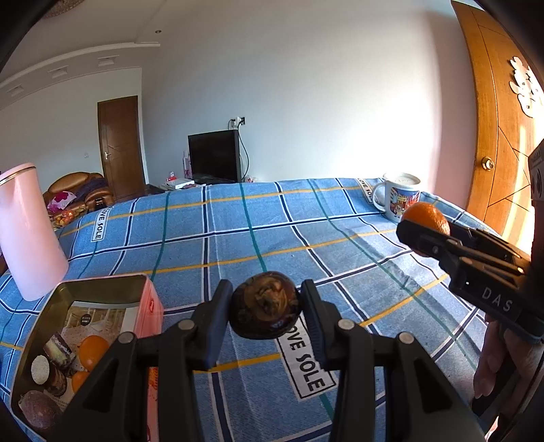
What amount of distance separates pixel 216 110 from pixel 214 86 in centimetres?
26.8

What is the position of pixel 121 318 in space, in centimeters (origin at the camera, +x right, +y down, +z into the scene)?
(-16.5, 9.8, 18.1)

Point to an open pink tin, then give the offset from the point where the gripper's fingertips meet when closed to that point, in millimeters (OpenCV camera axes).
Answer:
(149,299), offset (-111, 29, 39)

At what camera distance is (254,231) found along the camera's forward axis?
36.0cm

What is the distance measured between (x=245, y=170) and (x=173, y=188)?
847mm

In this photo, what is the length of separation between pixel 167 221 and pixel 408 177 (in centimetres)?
53.1

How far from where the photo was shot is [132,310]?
0.633 feet

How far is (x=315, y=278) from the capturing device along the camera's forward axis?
0.826ft

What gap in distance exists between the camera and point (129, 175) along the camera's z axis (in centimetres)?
344.9

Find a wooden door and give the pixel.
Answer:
(492,119)

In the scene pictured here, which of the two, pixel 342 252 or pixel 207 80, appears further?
pixel 207 80

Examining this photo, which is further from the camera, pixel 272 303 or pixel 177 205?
pixel 177 205

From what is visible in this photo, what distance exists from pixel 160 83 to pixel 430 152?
352.5 centimetres

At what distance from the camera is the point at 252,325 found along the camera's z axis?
0.313 ft

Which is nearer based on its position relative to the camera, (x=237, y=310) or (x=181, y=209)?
(x=237, y=310)

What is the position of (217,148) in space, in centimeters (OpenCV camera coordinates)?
(-41.7, -71.9, 163.8)

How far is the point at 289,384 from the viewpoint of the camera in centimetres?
13.3

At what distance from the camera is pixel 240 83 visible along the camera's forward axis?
4.661 feet

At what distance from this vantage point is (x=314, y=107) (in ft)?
3.717
